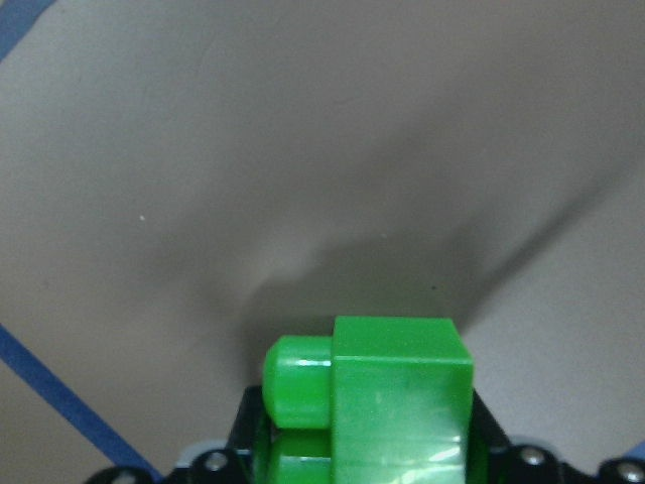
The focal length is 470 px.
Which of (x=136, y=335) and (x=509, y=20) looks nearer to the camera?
(x=509, y=20)

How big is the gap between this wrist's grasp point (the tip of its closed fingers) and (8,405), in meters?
0.125

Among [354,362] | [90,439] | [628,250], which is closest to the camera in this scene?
[354,362]

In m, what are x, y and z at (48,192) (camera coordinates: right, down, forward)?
(-0.089, -0.015, 0.148)

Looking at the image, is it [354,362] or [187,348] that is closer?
[354,362]

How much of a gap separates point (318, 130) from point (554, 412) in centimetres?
12.2

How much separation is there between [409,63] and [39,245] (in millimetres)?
131

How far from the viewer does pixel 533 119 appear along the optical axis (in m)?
0.137

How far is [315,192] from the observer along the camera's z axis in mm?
144

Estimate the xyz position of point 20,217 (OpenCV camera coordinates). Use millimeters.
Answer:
(-100, -7, 150)

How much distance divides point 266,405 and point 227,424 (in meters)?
0.037

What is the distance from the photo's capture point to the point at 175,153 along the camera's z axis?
14.4cm

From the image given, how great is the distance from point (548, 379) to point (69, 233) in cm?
16.4

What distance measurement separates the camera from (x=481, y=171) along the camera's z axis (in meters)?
0.141

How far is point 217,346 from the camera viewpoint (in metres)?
0.157

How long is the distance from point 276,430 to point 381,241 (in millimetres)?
67

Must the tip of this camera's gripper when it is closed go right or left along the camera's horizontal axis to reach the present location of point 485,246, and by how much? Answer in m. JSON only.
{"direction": "right", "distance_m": 0.038}

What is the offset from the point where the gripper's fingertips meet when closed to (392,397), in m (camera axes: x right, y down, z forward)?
(0.006, -0.018, -0.036)

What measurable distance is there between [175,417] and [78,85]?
11.4cm

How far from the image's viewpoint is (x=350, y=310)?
0.499 feet

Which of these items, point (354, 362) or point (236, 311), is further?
point (236, 311)

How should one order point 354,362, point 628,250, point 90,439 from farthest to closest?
1. point 90,439
2. point 628,250
3. point 354,362

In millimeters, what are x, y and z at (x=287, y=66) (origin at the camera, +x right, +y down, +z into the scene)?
(-12, -51, 137)

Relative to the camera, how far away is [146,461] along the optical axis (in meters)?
0.168

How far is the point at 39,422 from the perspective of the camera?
0.166 meters

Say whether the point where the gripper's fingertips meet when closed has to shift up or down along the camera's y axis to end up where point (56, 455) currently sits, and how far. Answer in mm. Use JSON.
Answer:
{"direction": "down", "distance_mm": 19}

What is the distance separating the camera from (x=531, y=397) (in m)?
0.156
